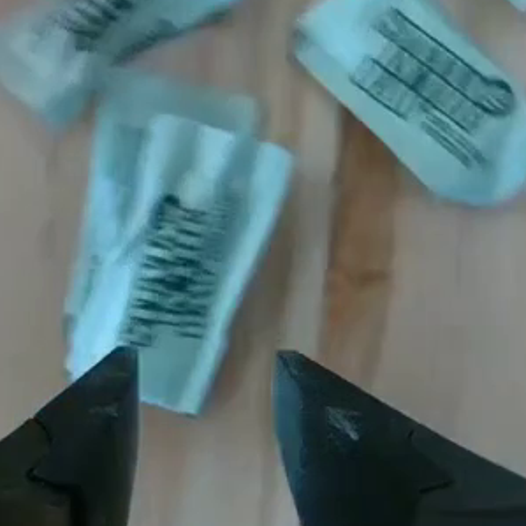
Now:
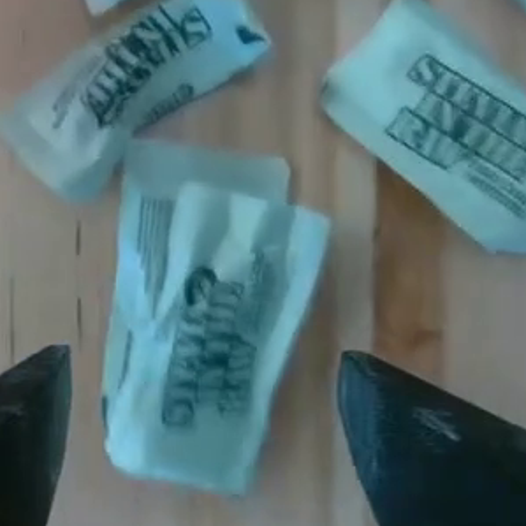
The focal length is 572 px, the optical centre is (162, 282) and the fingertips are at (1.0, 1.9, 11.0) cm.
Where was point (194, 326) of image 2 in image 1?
[159, 250]
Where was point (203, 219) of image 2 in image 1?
[173, 149]
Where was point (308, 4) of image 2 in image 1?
out of view
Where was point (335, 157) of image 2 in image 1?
[302, 100]
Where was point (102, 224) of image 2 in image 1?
[76, 147]
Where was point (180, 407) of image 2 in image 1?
[141, 327]
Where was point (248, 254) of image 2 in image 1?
[214, 185]
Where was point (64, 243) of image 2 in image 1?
[37, 163]
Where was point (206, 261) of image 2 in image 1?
[174, 189]
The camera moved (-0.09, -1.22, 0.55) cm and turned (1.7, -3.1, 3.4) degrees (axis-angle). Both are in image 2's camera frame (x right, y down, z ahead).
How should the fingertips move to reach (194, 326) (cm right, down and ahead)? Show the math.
Same point in image 1: (159, 250)
Lens distortion: small
With the camera's turn undone = (159, 250) rotated by (-1.7, 3.1, -3.4) degrees = (189, 266)
Parallax in y = 266 - 326 = -60 px
Pixels from centre = 266 - 282 = -16 px
Depth = (focal length * move down - pixels from centre * move ahead) / parallax = (572 * (-1.22) - (-16) * 0.55) / (-60) = (-697.84 - (-8.8)) / (-60) = -689.04 / (-60) = 11.5 cm
Right of the camera = (x - centre x) * depth / focal length = (194 - 162) * 11.5 / 572 = 0.6 cm
Down from the camera = (y - centre y) * depth / focal length = (326 - 282) * 11.5 / 572 = 0.9 cm
Offset = (right, down, depth) - fingertips = (0.6, 0.9, 11.5) - (1.0, 1.9, 11.0) = (-0.4, -1.0, 0.5) cm
Between the fingers? maybe
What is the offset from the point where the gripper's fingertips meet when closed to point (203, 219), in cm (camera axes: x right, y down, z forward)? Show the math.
Same point in image 1: (173, 149)
Lens distortion: small
With the camera's turn undone = (173, 149) rotated by (-1.7, 3.1, -3.4) degrees = (196, 165)
Parallax in y = 165 - 219 = -54 px
Pixels from centre = 165 - 282 = -117 px
Depth = (focal length * move down - pixels from centre * move ahead) / parallax = (572 * (-1.22) - (-117) * 0.55) / (-54) = (-697.84 - (-64.35)) / (-54) = -633.49 / (-54) = 11.7 cm
Right of the camera = (x - centre x) * depth / focal length = (203 - 162) * 11.7 / 572 = 0.8 cm
Down from the camera = (y - centre y) * depth / focal length = (219 - 282) * 11.7 / 572 = -1.3 cm
Offset = (right, down, depth) - fingertips = (0.8, -1.3, 11.7) - (1.0, 1.9, 11.0) = (-0.2, -3.2, 0.7) cm
Between the fingers? no
